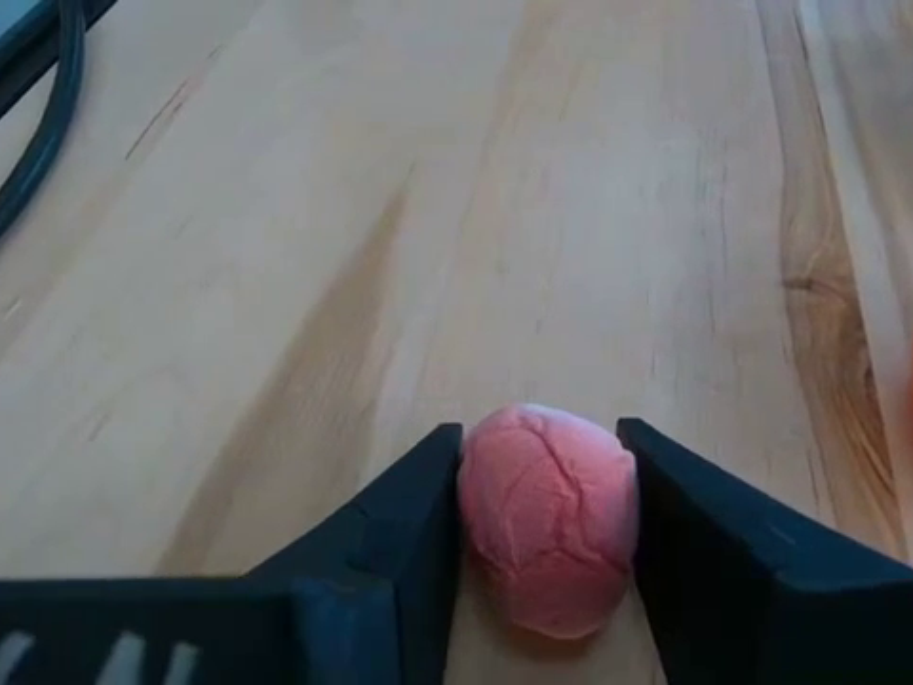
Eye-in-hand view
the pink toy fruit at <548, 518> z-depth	8 cm.
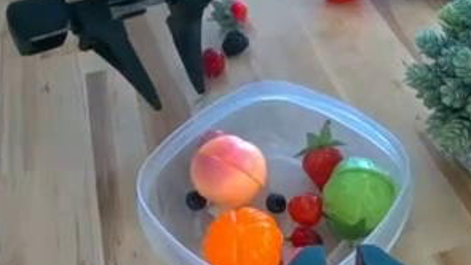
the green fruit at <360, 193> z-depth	37 cm.
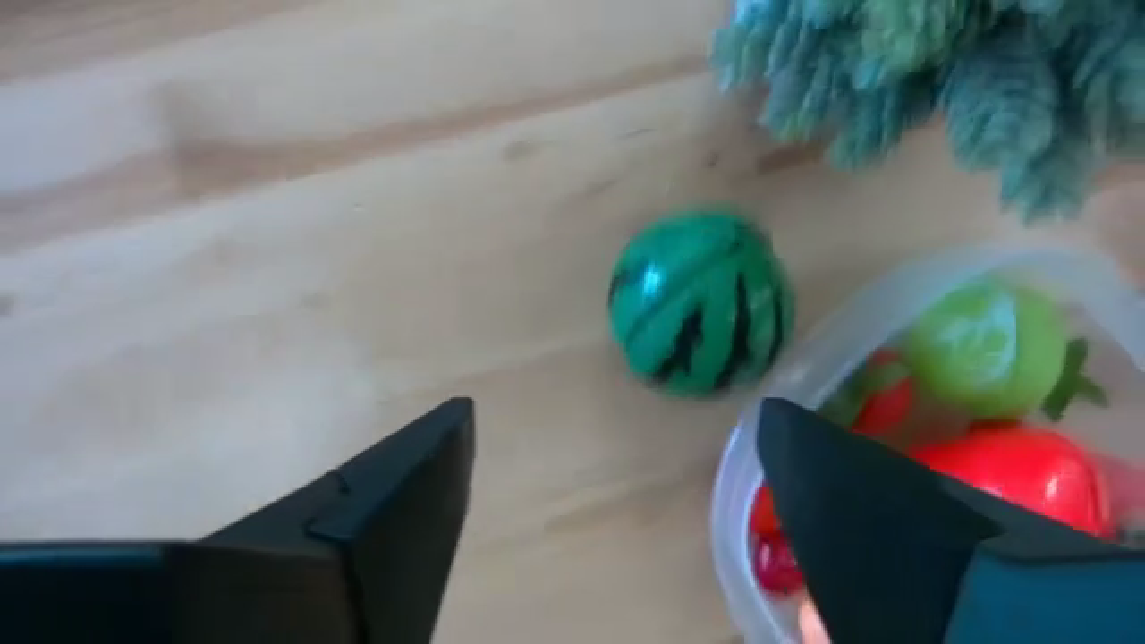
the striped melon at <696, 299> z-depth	19 cm.
